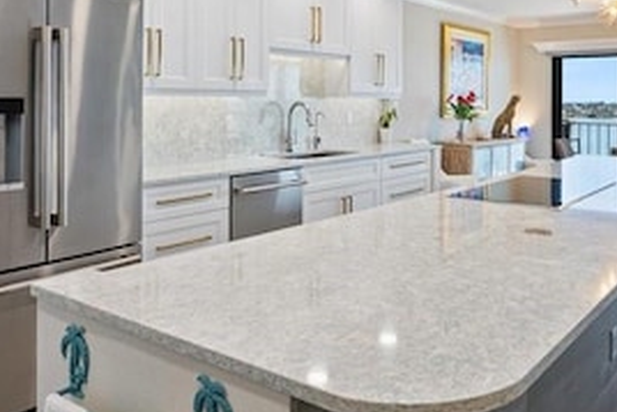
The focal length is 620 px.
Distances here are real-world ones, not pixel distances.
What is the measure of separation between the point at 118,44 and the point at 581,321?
2504 millimetres

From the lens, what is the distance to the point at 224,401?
1.17m

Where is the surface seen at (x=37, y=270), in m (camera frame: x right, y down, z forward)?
(-1.13, 0.25, 2.92)

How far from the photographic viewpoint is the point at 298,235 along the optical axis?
6.86 ft

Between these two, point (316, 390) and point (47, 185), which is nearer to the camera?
point (316, 390)

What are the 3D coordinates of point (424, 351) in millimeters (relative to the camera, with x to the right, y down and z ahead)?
(210, 247, 1112)

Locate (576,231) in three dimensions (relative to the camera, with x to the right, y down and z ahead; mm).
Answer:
(895, 83, 1986)

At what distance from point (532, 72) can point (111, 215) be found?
21.8ft

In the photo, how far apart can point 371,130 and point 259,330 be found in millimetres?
4790

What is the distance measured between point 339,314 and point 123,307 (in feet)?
1.55

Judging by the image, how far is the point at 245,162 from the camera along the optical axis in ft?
14.2

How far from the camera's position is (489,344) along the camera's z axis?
1124 millimetres

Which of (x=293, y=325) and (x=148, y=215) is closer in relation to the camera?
(x=293, y=325)

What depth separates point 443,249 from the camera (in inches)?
72.3

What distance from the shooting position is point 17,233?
9.30 ft

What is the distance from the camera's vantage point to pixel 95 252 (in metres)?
3.09

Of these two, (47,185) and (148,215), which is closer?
(47,185)

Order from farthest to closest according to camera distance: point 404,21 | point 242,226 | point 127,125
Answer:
point 404,21 → point 242,226 → point 127,125

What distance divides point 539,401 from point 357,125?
4104mm

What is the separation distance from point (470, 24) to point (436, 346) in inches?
267

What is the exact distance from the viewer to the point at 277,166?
4.09 metres

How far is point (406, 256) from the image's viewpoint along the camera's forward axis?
1.77m

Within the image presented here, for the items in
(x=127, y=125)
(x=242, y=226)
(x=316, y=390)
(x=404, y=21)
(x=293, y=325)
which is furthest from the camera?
(x=404, y=21)
